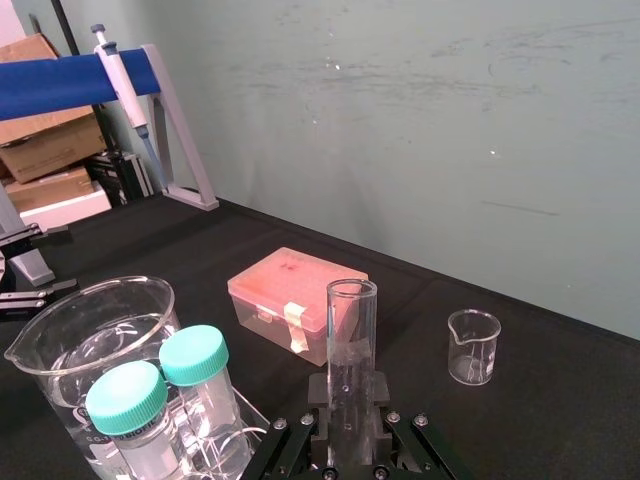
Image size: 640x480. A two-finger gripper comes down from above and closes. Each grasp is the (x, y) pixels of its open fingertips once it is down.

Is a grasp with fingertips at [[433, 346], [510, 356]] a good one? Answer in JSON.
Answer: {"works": true}

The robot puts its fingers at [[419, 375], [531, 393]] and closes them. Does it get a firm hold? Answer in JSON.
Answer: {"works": false, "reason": "slips"}

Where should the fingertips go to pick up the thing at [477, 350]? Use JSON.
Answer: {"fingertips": [[433, 344], [510, 357]]}

